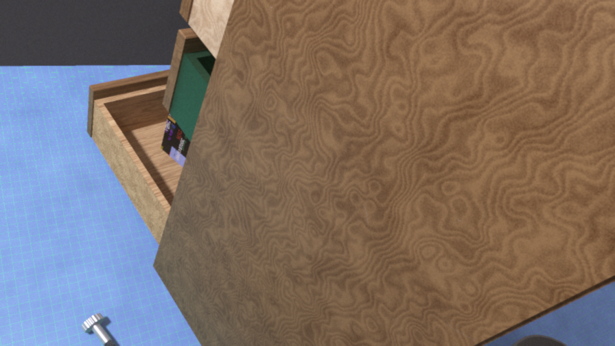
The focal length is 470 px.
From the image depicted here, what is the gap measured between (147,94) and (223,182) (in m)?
0.323

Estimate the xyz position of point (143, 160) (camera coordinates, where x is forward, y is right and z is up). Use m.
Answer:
(0.682, -0.238, 0.018)

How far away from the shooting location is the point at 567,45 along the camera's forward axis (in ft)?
0.584

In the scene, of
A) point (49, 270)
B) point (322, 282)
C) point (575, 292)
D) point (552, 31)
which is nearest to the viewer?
point (552, 31)

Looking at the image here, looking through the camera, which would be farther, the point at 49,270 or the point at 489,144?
the point at 49,270

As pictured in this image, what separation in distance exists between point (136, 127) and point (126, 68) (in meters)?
0.147

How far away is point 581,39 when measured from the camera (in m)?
0.174

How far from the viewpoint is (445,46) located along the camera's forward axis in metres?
0.214

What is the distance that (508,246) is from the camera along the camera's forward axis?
0.224 metres

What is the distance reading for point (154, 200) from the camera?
0.577 m

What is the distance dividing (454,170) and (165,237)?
1.302 feet

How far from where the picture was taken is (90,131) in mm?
664

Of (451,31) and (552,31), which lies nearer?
(552,31)

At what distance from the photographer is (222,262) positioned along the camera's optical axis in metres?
0.456

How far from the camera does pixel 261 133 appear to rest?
340 mm

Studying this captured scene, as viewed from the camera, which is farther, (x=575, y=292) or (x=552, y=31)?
(x=575, y=292)

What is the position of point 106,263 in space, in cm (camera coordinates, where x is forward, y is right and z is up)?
(58.7, -25.2, -11.4)

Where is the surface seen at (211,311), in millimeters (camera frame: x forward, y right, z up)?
(515, -106, -152)

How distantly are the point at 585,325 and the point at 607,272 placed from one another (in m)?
0.786

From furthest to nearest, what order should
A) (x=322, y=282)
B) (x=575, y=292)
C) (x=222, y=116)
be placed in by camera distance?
(x=222, y=116)
(x=322, y=282)
(x=575, y=292)

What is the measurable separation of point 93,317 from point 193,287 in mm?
116

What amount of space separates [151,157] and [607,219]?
61.3cm

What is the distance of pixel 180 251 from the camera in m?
0.523
